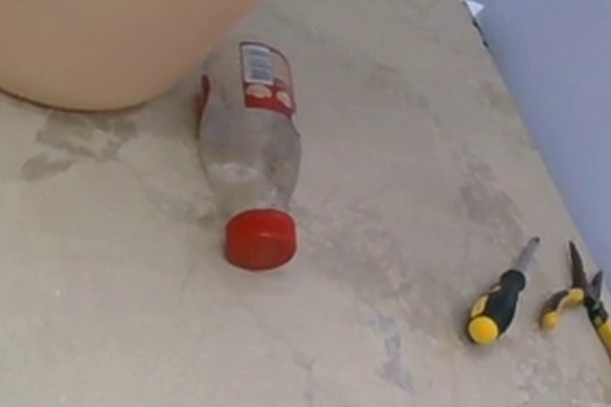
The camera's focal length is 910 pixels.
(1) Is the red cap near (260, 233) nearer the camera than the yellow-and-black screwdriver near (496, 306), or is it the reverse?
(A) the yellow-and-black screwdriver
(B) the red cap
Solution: B
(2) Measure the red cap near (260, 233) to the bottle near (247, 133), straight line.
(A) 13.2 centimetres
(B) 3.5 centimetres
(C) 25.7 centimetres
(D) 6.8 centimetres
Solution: D
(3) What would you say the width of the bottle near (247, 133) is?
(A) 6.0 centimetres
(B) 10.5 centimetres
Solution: A
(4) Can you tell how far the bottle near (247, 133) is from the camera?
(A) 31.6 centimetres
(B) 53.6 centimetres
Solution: B
